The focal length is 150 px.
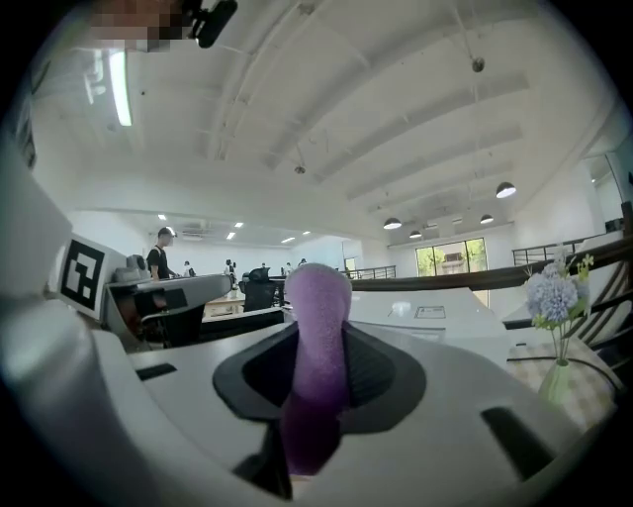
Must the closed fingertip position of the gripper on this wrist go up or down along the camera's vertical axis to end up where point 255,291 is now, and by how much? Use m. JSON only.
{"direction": "down", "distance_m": 0.420}

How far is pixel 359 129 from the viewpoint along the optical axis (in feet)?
8.141

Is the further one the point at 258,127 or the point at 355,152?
the point at 355,152

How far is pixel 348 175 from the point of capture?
4033mm

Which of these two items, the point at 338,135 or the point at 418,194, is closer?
the point at 338,135

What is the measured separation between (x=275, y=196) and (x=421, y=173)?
4198 millimetres

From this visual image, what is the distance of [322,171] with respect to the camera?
12.614 ft

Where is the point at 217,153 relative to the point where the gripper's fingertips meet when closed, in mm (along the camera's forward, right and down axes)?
(2328, -2085, -2055)

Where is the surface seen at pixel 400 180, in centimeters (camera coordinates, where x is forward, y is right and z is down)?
(393.1, 248.3, -209.8)

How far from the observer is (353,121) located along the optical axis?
229.1 centimetres

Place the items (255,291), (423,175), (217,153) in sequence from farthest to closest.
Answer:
(423,175)
(217,153)
(255,291)

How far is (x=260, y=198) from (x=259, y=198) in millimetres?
25

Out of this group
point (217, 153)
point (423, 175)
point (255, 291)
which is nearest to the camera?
point (255, 291)

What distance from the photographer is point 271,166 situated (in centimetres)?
332.6

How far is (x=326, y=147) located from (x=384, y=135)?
50.42 inches

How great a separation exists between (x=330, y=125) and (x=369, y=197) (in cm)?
306.6

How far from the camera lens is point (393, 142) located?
2.721 m

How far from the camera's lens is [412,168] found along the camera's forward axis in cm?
339.6

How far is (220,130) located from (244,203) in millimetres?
1722

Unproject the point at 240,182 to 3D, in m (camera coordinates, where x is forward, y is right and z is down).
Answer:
(3.196, -1.858, -1.634)

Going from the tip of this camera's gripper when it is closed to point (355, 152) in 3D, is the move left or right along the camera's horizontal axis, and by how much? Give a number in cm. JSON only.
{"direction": "right", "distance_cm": 91.6}

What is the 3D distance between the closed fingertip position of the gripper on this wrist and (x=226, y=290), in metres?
0.109

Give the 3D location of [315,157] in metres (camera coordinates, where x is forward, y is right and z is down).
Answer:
(3.301, -0.066, -2.252)

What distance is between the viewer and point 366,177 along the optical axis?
13.532 feet

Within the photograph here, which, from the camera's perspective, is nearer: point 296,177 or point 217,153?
point 217,153

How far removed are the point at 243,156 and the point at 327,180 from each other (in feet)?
7.951

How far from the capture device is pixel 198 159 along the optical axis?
7.976ft
